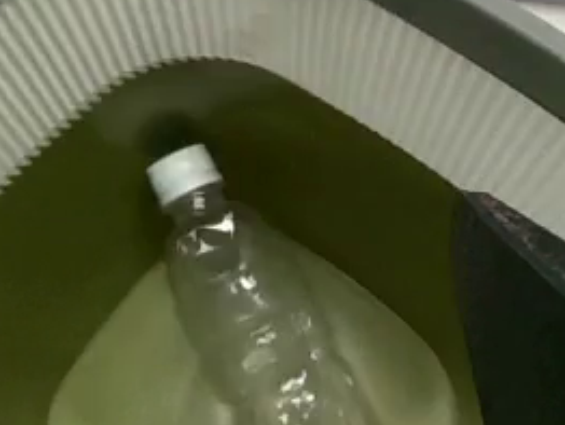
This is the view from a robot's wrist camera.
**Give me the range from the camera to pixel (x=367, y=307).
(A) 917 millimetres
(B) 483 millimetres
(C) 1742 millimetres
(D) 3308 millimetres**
(B)

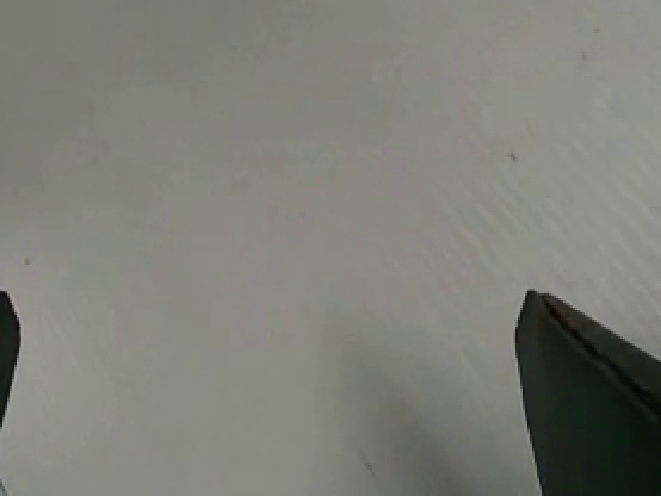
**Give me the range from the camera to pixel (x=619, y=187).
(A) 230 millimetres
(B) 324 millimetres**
(A)

